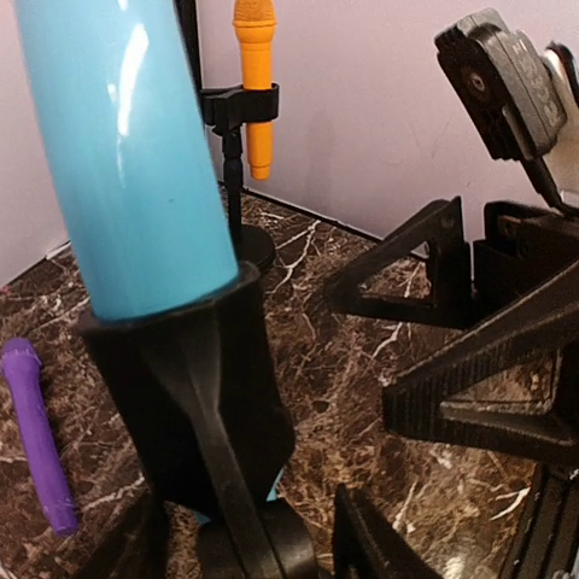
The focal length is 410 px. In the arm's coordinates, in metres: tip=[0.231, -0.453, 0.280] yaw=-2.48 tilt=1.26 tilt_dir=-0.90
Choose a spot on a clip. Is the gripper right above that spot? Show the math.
Clip: pixel (191, 386)
Where the gripper would land: (250, 510)
Gap right in the picture ~ -0.010 m
Gap up in the picture ~ 0.009 m
Picture right, in the arm's axes = (cos(yaw), sin(yaw)) = (cos(-2.48), sin(-2.48)) = (-0.789, -0.614)
Picture up, in the arm's axes = (-sin(yaw), cos(yaw)) = (0.614, -0.789)
Move = gap right * picture right + gap up * picture up = -0.010 * (-0.789, -0.614) + 0.009 * (0.614, -0.789) = (0.013, -0.001) m
Goal = tip + move = (0.231, -0.453) + (0.013, -0.001) = (0.244, -0.454) m
Distance to move = sqrt(0.013**2 + (-0.001)**2) = 0.013 m
Lined up (within 0.02 m)? 0.013 < 0.02, so yes
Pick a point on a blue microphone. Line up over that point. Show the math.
Blue microphone: pixel (124, 157)
Where the gripper would land: (250, 510)
Gap right in the picture ~ -0.021 m
Gap up in the picture ~ 0.035 m
Picture right, in the arm's axes = (cos(yaw), sin(yaw)) = (cos(-2.48), sin(-2.48)) = (-0.789, -0.614)
Picture up, in the arm's axes = (-sin(yaw), cos(yaw)) = (0.614, -0.789)
Move = gap right * picture right + gap up * picture up = -0.021 * (-0.789, -0.614) + 0.035 * (0.614, -0.789) = (0.038, -0.015) m
Goal = tip + move = (0.231, -0.453) + (0.038, -0.015) = (0.269, -0.468) m
Distance to move = sqrt(0.038**2 + (-0.015)**2) = 0.041 m
Already lined up (within 0.02 m)? 0.041 >= 0.02, so no
